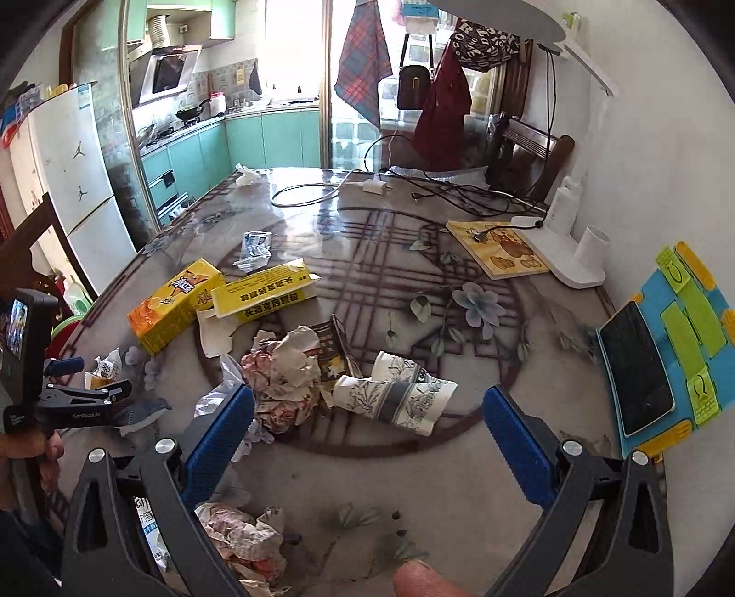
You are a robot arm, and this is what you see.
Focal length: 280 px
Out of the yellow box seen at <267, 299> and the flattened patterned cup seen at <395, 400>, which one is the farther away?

The yellow box.

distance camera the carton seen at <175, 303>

0.269 m.

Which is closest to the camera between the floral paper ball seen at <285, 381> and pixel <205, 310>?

The floral paper ball seen at <285, 381>.

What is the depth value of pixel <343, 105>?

0.914 m.

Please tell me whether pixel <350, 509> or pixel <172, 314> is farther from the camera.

Pixel <172, 314>.

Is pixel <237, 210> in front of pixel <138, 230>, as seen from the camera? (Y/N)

Y.

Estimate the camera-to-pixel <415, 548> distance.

0.156 m.

